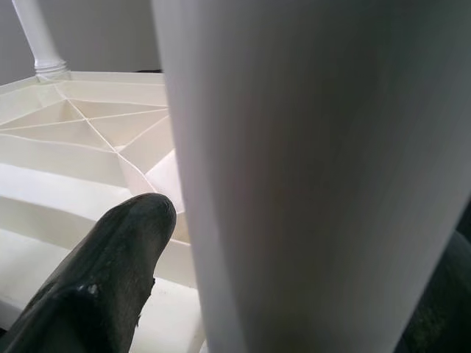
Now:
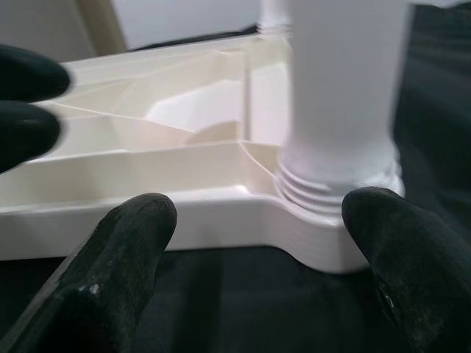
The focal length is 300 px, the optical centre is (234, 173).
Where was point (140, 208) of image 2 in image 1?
on the gripper
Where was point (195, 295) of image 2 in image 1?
out of view
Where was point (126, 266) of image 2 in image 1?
on the gripper
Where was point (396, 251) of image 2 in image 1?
on the gripper
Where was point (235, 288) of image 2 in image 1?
out of view
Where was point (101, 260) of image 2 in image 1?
on the gripper
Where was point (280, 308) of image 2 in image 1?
out of view
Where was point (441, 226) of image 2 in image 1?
on the gripper
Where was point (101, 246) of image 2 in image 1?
on the gripper
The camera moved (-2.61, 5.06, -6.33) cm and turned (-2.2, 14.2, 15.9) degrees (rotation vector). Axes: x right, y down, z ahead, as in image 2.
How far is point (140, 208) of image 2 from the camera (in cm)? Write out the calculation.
Match in image 1: it moves with the camera, so can't triangulate
Depth by eye ≈ 8.0 cm
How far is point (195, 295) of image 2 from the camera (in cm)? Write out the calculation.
Match in image 1: out of view, so can't triangulate
Depth by eye ≈ 15.9 cm
